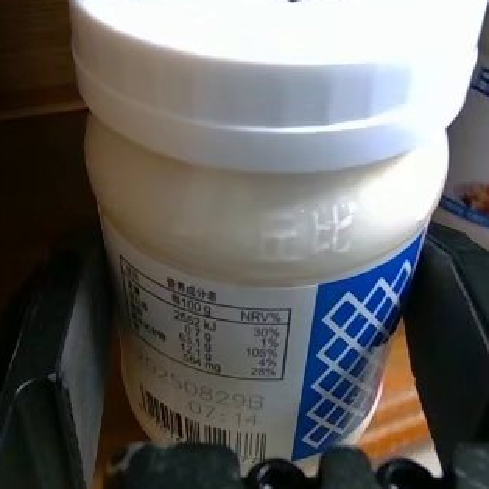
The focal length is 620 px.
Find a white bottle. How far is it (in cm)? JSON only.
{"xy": [273, 63], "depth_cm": 5.9}
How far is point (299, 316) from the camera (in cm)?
8.1
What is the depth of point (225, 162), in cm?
6.6
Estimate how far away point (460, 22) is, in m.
0.067
